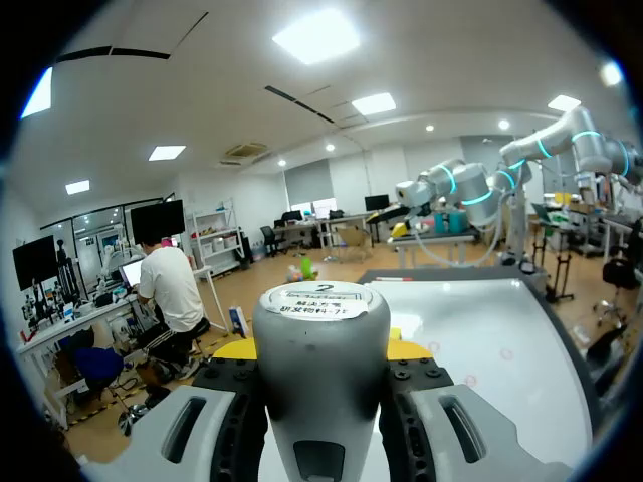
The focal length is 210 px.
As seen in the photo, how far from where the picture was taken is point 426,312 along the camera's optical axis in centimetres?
50.1

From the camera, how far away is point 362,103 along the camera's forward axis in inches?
104.29

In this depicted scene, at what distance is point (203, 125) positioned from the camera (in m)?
2.300

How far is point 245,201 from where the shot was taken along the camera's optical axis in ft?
16.962

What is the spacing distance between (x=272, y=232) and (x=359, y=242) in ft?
9.250

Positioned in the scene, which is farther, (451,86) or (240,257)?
(240,257)

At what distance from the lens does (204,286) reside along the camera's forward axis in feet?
12.529

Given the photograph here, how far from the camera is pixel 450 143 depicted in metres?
3.993

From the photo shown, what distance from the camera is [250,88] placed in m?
1.840

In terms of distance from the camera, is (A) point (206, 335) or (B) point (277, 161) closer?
(A) point (206, 335)

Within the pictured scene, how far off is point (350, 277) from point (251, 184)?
152.58 inches

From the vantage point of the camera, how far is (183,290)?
1185 mm

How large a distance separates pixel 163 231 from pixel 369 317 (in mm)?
2321

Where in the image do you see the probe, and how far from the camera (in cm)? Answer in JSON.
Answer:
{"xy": [322, 373], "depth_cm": 6.0}

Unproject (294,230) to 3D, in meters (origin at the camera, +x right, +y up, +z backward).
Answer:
(-0.889, 0.505, -5.847)

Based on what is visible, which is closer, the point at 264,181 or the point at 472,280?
the point at 472,280

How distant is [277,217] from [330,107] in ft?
12.674

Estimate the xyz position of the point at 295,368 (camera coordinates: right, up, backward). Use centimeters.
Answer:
(-1.0, -3.8, -6.0)
